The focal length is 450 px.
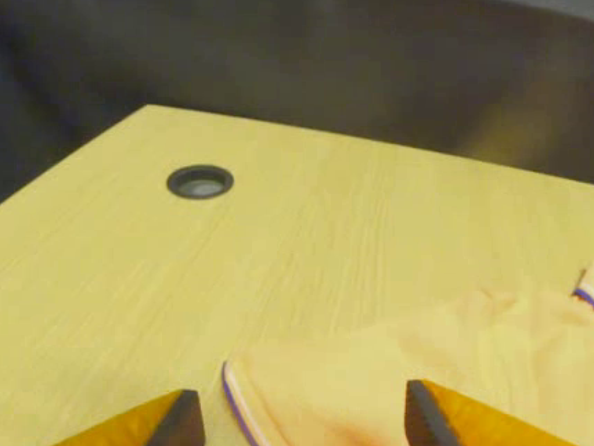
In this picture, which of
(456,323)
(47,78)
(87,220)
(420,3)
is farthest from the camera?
(47,78)

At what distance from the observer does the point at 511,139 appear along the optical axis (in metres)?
0.43

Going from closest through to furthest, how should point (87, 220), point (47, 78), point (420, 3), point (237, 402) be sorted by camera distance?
point (237, 402), point (87, 220), point (420, 3), point (47, 78)

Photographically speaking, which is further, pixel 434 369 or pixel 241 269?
pixel 241 269

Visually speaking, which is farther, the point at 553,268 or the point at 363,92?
the point at 363,92

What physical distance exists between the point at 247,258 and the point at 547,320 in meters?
0.21

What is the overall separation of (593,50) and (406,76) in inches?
8.17

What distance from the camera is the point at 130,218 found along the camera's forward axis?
1.035 ft

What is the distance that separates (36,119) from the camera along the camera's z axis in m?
0.58

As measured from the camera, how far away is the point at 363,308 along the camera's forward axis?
0.26m

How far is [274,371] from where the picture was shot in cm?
21.3

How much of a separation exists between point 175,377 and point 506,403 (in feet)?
0.57

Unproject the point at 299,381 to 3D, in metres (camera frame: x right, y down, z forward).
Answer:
(0.001, 0.091, 0.210)

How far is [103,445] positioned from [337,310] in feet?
0.57

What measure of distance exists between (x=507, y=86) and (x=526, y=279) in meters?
0.24

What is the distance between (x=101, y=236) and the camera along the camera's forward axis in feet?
0.97

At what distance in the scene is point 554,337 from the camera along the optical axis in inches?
9.35

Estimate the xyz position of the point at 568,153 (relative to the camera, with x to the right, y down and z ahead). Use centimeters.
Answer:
(29.9, -8.2, 41.6)

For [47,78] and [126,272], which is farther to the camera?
[47,78]

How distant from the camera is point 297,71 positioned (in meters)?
0.45

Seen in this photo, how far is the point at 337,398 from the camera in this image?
20.4 cm

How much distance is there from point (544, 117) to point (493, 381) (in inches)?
13.07

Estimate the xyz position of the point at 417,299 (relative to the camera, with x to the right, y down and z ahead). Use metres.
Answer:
(0.076, 0.056, 0.268)
